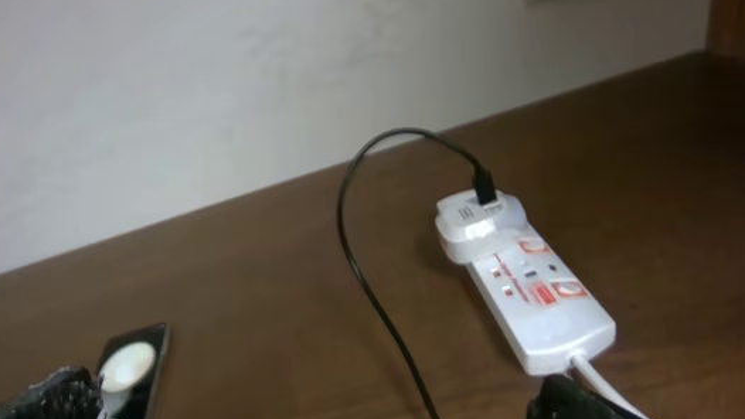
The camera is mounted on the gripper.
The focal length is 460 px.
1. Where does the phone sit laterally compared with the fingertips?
18.3 cm left
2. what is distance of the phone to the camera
around 44.4 cm
